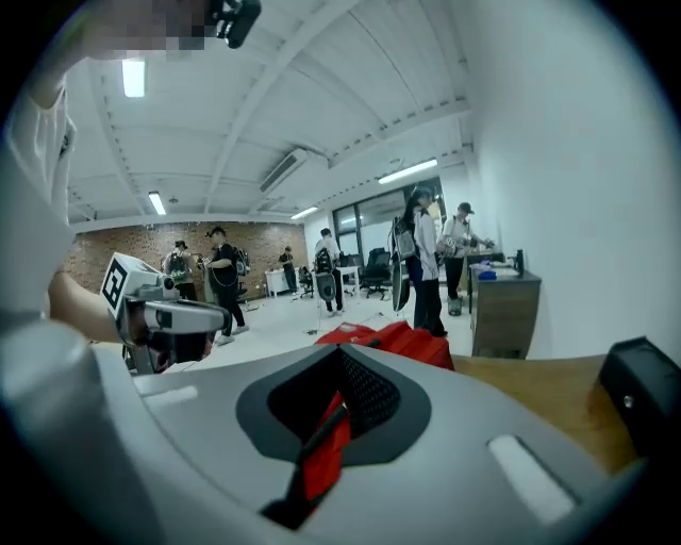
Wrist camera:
Prompt: Determine the distance from the spot at pixel column 226, row 336 to the backpack @ column 394, row 337.
a. 1.34 meters
b. 2.60 meters
Response: b.

Prompt: From the camera's point of view, how much farther is the spot at pixel column 466, row 188 than the backpack @ column 394, row 337?
a. 2.28 meters
b. 1.19 meters
Response: a.

Prompt: From the spot at pixel column 435, row 304, how far is the spot at pixel column 365, row 279?
a. 2.45 meters
b. 1.19 meters
c. 10.51 meters
d. 5.08 meters
Response: a.

Prompt: Compute the depth of the spot at pixel column 365, row 279 in camera coordinates.
a. 2.27 meters
b. 3.71 meters
Response: b.

Prompt: Please compare the spot at pixel column 273, row 165 and the spot at pixel column 416, row 213 and say which is nearer to the camera.
a. the spot at pixel column 416, row 213
b. the spot at pixel column 273, row 165
Response: a.

Prompt: Camera distance of the spot at pixel column 281, row 154?
a. 3.78 meters
b. 1.50 meters
c. 2.38 meters
d. 0.94 meters
Response: c.

Prompt: From this vantage point, how far off is the spot at pixel column 226, row 336?
a. 1.96 meters
b. 1.36 meters
c. 0.94 meters
Response: a.

